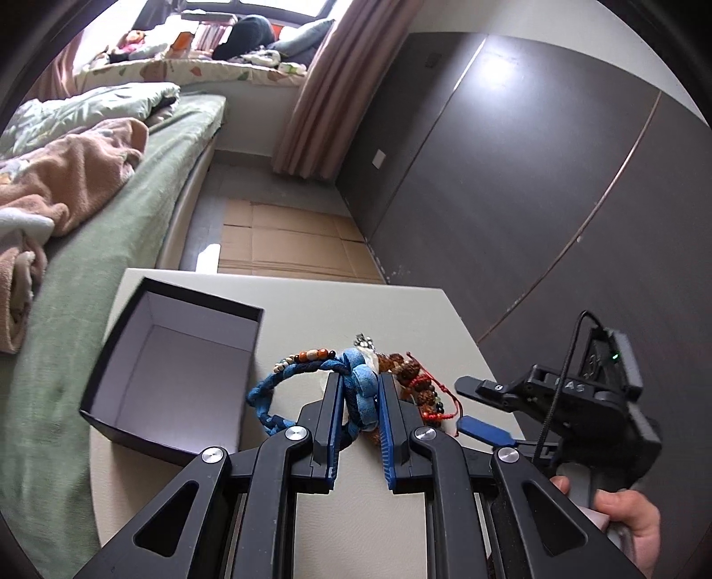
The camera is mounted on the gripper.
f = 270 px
Operator: Which is the far one, point (493, 324) or point (535, 373)?
Robot: Point (493, 324)
Operator: Estimate depth: point (289, 150). Report lengths in inches. Round it.
Robot: ~51 inches
Operator: Does point (502, 156) sit beyond the 60 inches mark from the camera?
Robot: No
